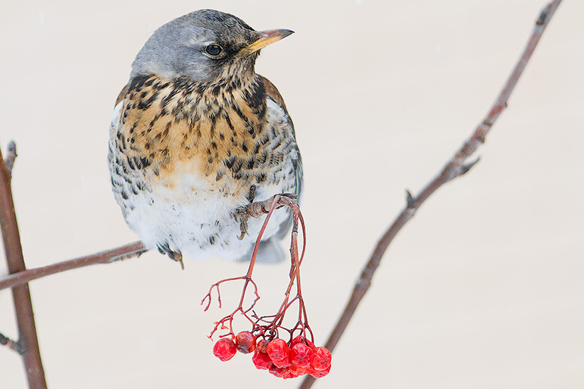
point (x=208, y=72) distance from viewpoint (mm) = 400
real distance the berry cluster near (x=277, y=355) to the bird near (x=203, y=141) (mm) = 103
distance camera to the berry cluster near (x=277, y=355) (mm) = 340
distance between point (x=235, y=225) and point (x=254, y=105) (mm) = 55
